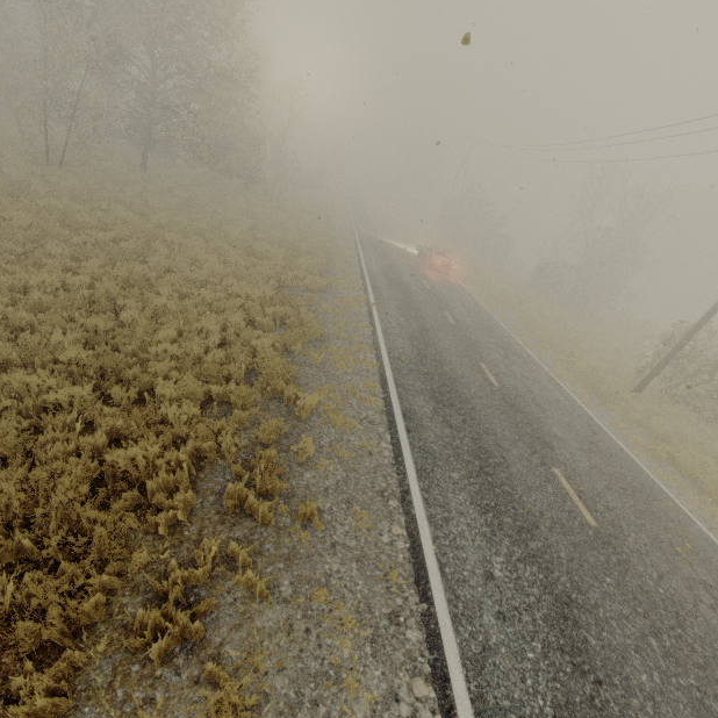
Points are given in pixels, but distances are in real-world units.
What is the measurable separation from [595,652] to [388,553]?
291 centimetres

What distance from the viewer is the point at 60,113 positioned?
21060 millimetres

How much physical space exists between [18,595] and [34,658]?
1.97 feet

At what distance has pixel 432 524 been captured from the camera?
236 inches

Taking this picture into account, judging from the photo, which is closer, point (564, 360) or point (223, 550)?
point (223, 550)

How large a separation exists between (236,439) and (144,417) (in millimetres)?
1639

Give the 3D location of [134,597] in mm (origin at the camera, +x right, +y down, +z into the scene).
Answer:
(-2461, 2615, 4108)

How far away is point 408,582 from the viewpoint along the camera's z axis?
16.8 feet

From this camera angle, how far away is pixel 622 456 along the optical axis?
1020cm

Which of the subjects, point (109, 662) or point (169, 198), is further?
point (169, 198)

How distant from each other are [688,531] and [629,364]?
15006mm

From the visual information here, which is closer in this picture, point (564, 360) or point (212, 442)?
point (212, 442)

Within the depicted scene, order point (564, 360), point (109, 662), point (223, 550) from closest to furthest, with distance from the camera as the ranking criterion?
point (109, 662)
point (223, 550)
point (564, 360)

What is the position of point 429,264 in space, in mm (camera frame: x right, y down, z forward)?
(5009, -6735, 26340)

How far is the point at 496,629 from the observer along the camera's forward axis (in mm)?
4763

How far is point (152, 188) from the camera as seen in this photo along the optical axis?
20506 millimetres

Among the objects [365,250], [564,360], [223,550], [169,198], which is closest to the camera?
[223,550]

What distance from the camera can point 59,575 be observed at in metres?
4.10

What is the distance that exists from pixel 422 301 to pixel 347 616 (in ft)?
47.8

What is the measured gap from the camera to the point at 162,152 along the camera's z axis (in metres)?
29.0

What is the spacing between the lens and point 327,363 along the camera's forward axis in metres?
9.94

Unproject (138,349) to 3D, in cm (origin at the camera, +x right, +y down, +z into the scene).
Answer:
(-464, -21, 791)

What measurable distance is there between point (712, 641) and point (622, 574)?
4.30 ft
